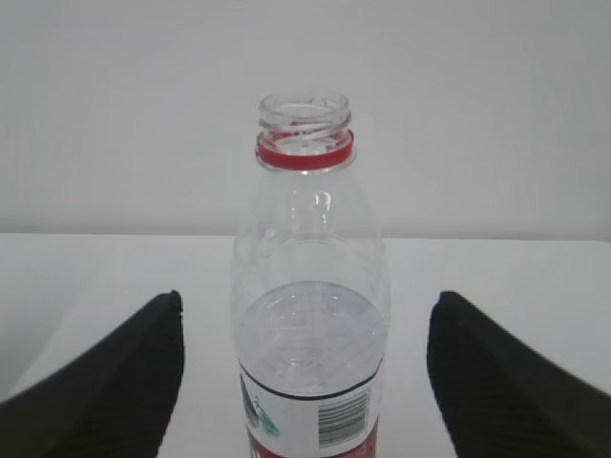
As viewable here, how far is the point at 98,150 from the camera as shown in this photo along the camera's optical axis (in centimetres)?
44.7

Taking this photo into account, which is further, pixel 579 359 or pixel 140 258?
pixel 140 258

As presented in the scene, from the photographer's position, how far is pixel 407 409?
30.0cm

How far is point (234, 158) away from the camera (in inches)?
17.56

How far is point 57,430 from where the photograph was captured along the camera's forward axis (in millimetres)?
64

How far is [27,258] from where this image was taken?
1.487ft

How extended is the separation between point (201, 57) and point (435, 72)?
198 millimetres

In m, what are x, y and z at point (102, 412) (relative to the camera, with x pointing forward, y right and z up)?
(0.074, -0.032, -0.032)

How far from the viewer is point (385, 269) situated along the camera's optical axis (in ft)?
1.40

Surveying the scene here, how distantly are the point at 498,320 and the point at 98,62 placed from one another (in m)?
0.39

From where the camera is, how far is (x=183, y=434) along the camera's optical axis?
289 millimetres

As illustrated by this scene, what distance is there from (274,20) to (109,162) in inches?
8.26

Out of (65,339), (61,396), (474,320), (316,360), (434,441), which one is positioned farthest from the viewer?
(65,339)

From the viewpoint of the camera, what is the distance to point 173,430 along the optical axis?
0.957 feet

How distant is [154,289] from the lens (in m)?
0.41

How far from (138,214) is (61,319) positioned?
0.14 metres

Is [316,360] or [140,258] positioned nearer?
[316,360]

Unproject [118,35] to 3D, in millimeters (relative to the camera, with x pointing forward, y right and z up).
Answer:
(392, -156, 146)

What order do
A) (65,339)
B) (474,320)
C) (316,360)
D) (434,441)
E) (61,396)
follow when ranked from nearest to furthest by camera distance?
(61,396) < (474,320) < (316,360) < (434,441) < (65,339)

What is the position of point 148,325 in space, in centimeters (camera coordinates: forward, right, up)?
(9.5, -3.2, -2.3)

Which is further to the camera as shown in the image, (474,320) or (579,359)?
(579,359)

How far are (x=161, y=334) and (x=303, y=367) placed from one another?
77mm

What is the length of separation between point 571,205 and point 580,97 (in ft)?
0.35
